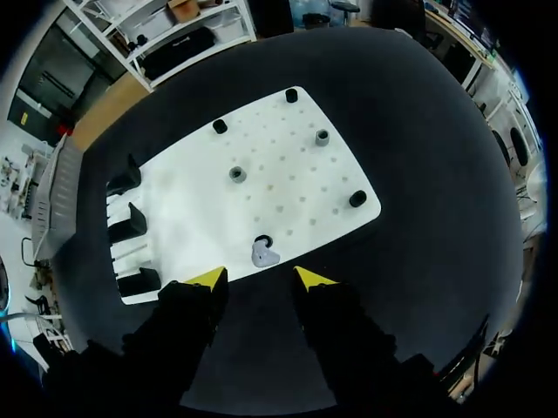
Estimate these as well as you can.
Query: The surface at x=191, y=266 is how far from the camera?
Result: 149 mm
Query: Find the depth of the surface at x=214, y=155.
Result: 170 mm
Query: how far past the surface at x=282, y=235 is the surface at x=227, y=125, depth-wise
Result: 35 mm
